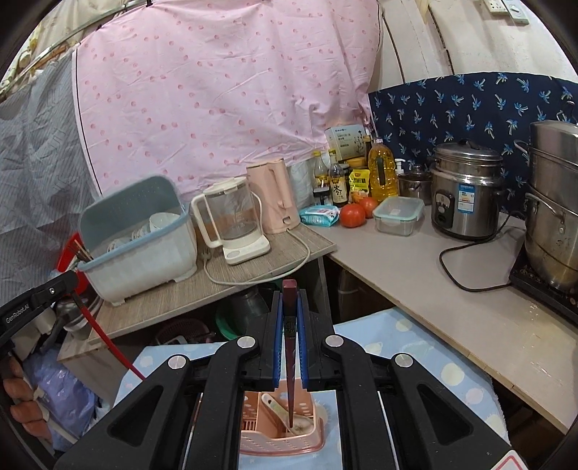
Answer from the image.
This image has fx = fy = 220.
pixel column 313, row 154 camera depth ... 0.96 m
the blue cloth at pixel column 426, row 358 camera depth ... 0.31 m
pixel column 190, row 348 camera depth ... 0.45 m
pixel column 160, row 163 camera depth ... 0.68 m
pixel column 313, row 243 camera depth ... 0.66 m
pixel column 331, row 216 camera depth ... 0.80 m
